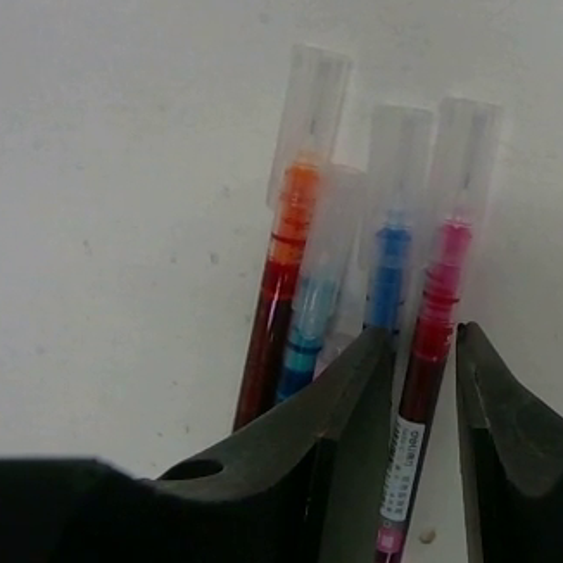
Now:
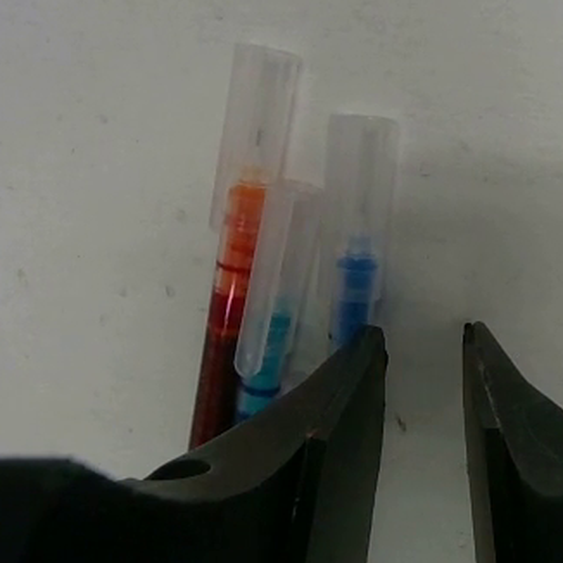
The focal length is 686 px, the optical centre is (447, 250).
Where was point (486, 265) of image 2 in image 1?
[489, 233]
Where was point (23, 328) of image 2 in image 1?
[96, 290]
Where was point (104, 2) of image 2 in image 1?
[173, 11]
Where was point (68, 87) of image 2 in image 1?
[141, 82]
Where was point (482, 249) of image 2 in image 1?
[486, 220]
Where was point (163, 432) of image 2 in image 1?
[211, 381]
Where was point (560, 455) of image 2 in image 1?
on the gripper
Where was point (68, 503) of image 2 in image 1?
on the gripper
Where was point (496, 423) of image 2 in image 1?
on the gripper
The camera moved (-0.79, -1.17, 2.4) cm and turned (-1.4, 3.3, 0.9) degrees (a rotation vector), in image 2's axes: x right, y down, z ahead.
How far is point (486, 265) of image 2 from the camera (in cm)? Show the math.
Same point in image 1: (489, 233)
Lens distortion: small
With the camera's turn undone = (489, 233) rotated by (1.4, -3.3, -0.9) degrees = (449, 216)
Parallax in y = 216 - 265 = -49 px
Pixels from centre = 216 - 250 = -34 px
Depth = (focal length * move down - pixels from centre * move ahead) / parallax = (686 * (-1.17) - (-34) * 2.4) / (-49) = (-802.62 - (-81.6)) / (-49) = -721.02 / (-49) = 14.7 cm
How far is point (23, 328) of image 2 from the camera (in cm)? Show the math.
Same point in image 1: (96, 290)
Lens distortion: too large to triangulate
Estimated depth: about 17.7 cm
